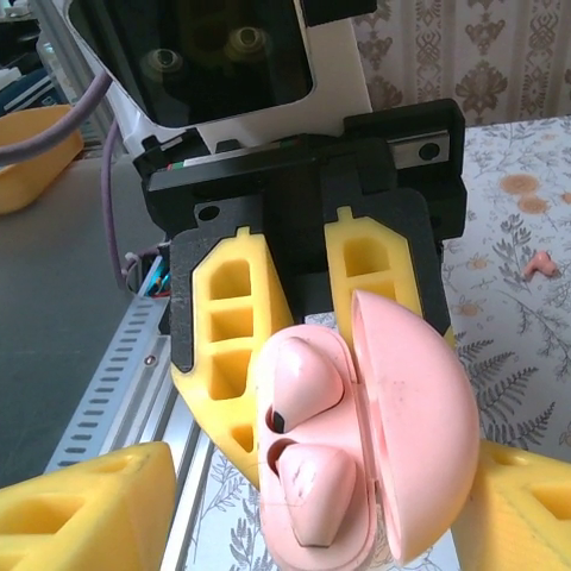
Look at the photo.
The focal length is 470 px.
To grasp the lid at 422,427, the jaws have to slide right.
